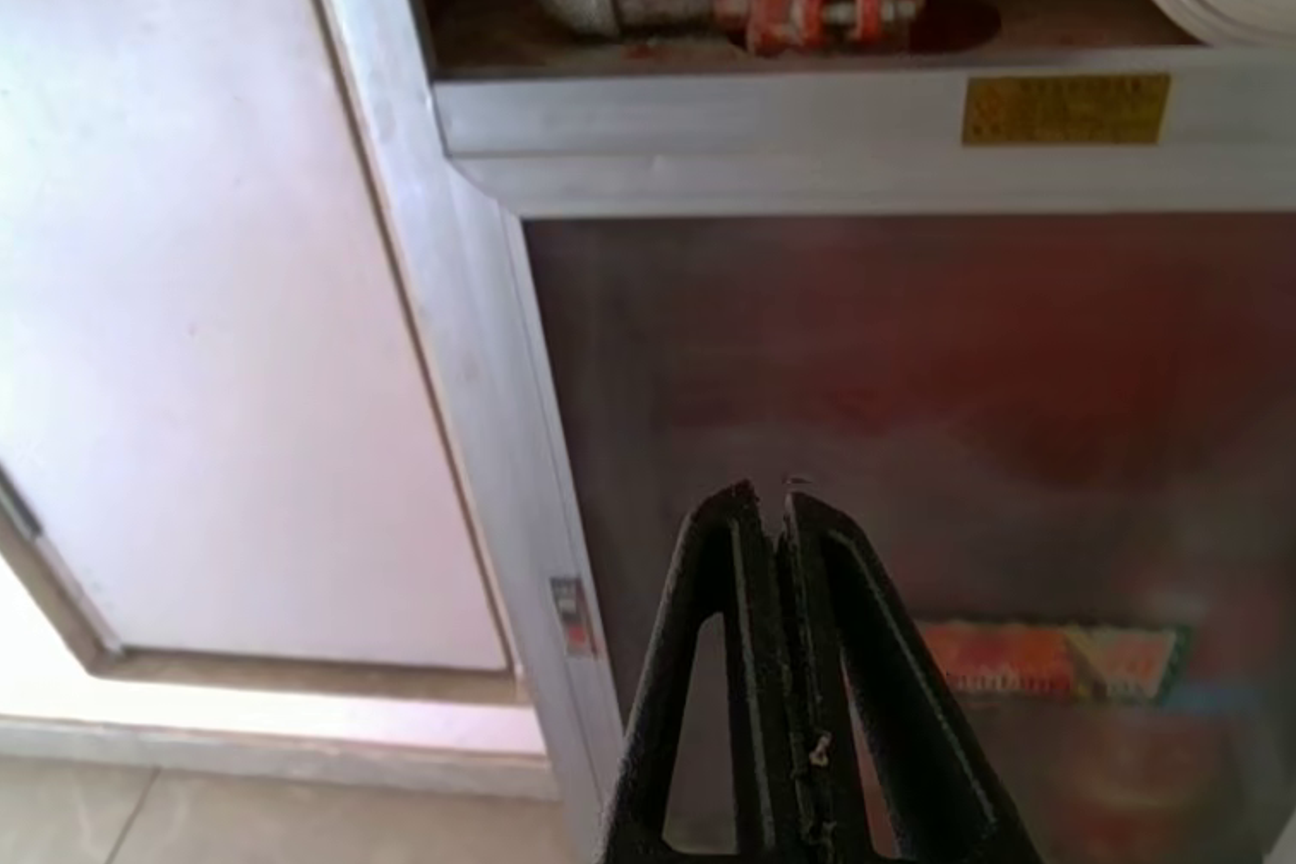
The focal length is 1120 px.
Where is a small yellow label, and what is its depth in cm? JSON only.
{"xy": [1019, 108], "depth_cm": 52.4}
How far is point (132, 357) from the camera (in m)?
1.007
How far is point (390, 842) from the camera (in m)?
1.352
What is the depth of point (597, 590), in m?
0.819
